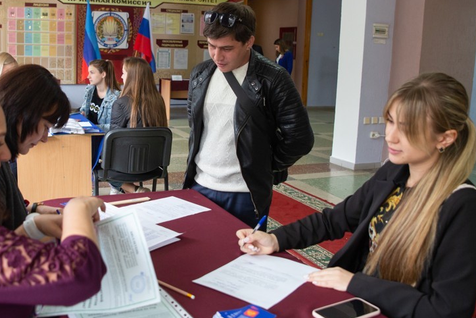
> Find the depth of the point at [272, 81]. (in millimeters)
About 2706 millimeters.
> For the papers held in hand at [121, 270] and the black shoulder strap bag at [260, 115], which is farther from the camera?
The black shoulder strap bag.
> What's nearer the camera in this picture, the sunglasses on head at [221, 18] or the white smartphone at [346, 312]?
The white smartphone.
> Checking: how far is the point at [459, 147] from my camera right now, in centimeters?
About 180.3 centimeters.
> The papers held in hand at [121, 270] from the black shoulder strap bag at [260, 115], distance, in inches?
About 48.6 inches.
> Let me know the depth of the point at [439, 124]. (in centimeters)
About 178.3 centimeters.
